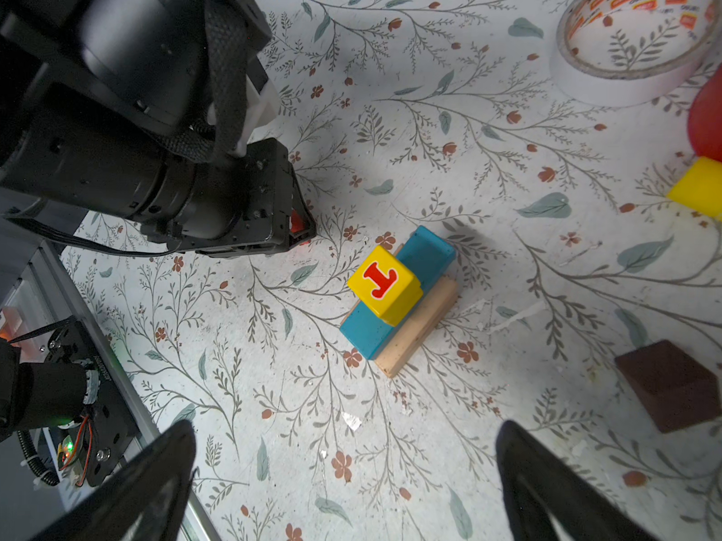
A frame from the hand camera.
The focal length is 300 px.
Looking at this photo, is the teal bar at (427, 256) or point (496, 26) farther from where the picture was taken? point (496, 26)
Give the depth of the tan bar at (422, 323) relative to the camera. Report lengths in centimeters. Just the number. 20.9
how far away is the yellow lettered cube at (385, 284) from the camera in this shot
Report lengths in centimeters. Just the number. 16.8
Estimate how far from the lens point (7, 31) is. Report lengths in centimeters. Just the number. 8.5
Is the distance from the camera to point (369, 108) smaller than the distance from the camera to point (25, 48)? no
